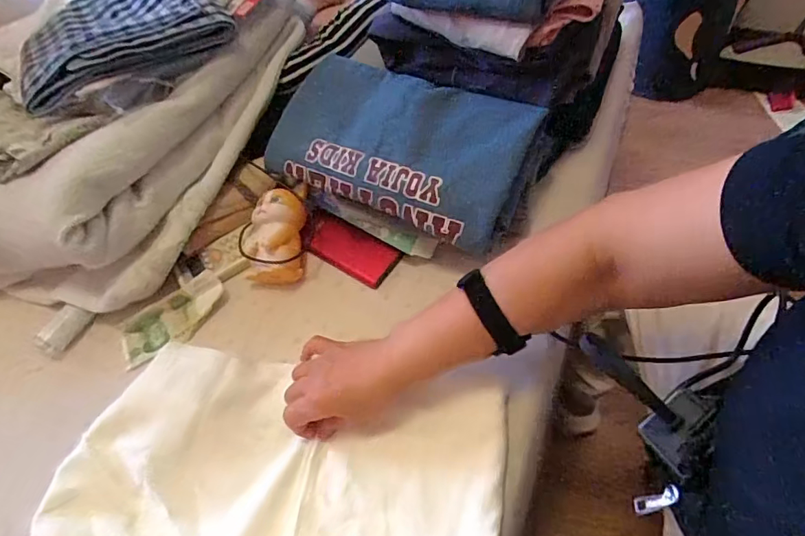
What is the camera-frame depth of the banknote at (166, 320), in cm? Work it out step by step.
Edges: (123, 351), (224, 289)
Actual span across the view: about 13.6 cm
Span in pixels = sqrt((224 - 123)^2 + (351 - 289)^2) = 119 px
Focal length: about 500 px
Depth = focal length * actual span / span in pixels = 500 * 13.6 / 119 = 57.1 cm
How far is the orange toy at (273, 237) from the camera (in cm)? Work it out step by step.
Edges: (275, 187), (275, 287)
Actual span across the view: about 11.9 cm
Span in pixels = 287 - 187 = 100 px
Depth = focal length * actual span / span in pixels = 500 * 11.9 / 100 = 59.5 cm
